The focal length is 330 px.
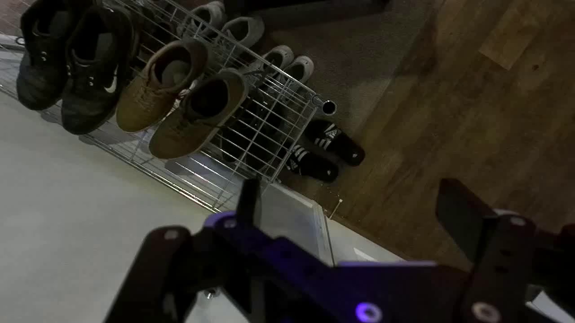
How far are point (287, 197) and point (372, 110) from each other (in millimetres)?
505

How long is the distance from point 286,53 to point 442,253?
113.2 centimetres

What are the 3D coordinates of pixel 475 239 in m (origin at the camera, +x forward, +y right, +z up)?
(0.130, 0.073, -0.030)

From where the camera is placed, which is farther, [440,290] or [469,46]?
[469,46]

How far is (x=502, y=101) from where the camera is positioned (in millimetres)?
1340

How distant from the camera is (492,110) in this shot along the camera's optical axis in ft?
4.43

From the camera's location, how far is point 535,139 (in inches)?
54.16

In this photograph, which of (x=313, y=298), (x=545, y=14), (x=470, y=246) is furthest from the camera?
(x=545, y=14)

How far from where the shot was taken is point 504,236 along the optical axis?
0.10 meters

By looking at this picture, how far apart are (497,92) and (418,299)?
1520 mm

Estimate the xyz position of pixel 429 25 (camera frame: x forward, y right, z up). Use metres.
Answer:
(1.270, 0.541, 0.531)

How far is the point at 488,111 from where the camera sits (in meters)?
1.35

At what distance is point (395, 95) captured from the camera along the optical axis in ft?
4.40

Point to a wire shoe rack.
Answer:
(265,130)

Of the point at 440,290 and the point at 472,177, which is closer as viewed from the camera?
the point at 440,290

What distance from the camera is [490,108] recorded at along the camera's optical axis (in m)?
1.35

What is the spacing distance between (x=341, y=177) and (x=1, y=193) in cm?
119.3

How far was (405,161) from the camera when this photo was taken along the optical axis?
1417 millimetres
